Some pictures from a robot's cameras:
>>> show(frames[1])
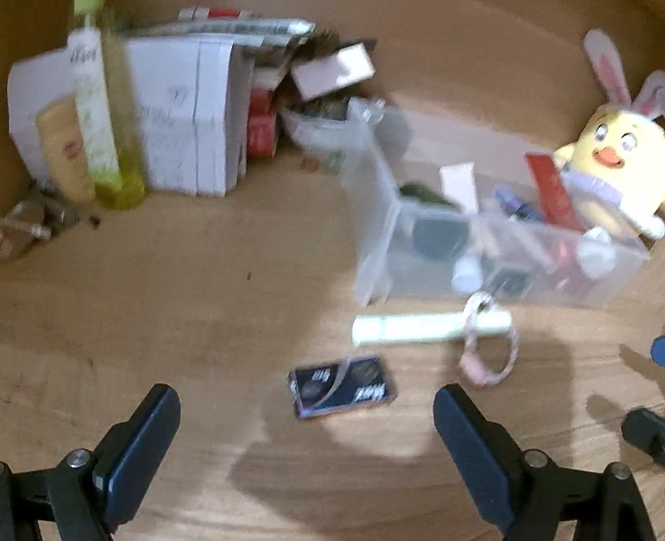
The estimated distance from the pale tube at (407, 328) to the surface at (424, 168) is 0.193 m.
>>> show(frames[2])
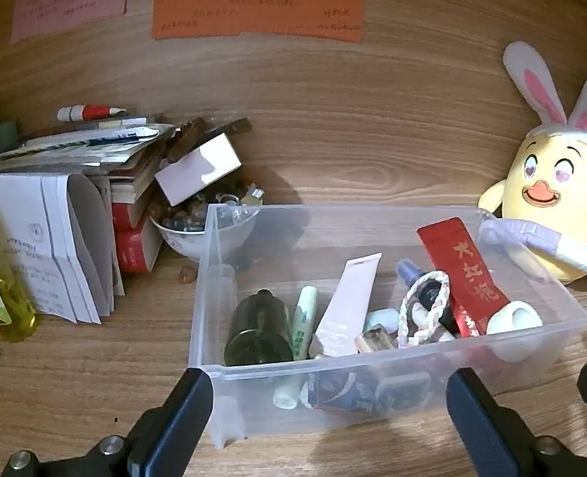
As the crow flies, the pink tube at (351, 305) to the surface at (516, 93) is 0.337 m.
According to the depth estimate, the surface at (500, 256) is 0.286 m from the camera.
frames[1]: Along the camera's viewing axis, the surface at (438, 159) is 0.310 m out.
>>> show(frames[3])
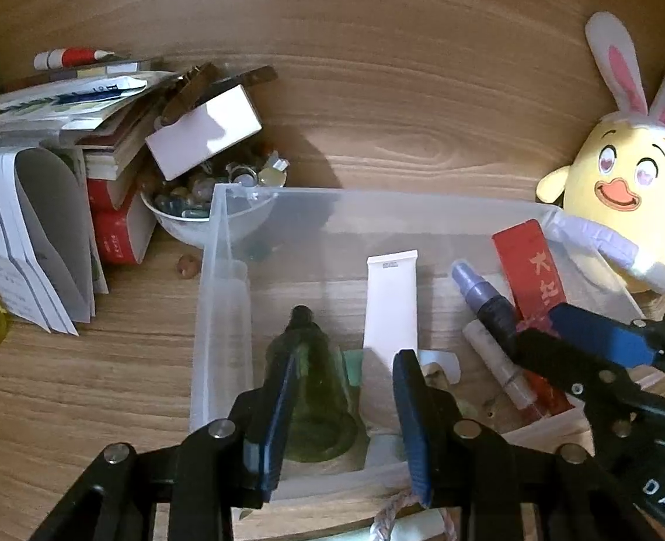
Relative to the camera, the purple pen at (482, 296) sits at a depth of 0.237 m.
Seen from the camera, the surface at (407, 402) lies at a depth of 0.093 m.
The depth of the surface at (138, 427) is 0.163 m.
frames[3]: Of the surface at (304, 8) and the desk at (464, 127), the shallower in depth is the surface at (304, 8).
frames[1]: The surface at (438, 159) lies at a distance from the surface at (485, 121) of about 0.150 m.
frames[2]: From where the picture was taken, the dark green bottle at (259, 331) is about 0.204 m away.
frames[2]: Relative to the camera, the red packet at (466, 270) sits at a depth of 0.255 m.
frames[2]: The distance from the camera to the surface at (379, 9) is 0.299 m.
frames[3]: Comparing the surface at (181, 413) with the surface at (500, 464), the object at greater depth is the surface at (181, 413).
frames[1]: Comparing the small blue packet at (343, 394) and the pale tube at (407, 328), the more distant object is the pale tube.
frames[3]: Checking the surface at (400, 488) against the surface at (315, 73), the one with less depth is the surface at (400, 488).
